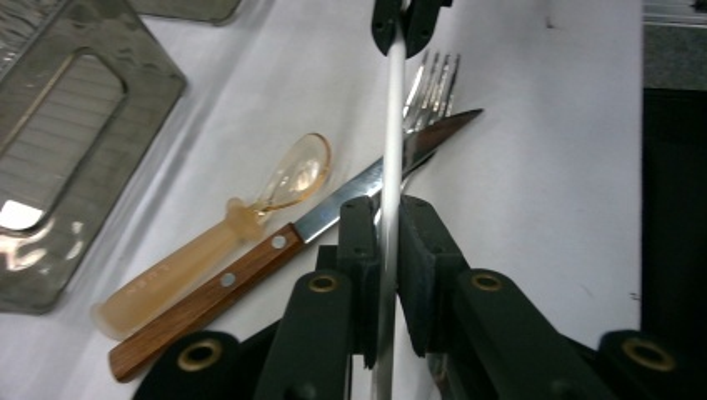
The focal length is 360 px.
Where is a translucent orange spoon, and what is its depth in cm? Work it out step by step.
Position in the image: (167, 280)
Edges: (103, 331), (329, 149)
Apparent span = √((329 - 103)² + (331 - 149)²) = 290 px
Physical span ≈ 13.1 cm
Depth = focal length · physical span / apparent span = 360 · 13.1 / 290 = 16.3 cm
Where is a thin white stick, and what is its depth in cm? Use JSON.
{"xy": [396, 54], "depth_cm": 12.8}
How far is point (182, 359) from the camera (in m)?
0.055
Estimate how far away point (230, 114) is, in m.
0.209
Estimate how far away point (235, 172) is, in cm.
19.3
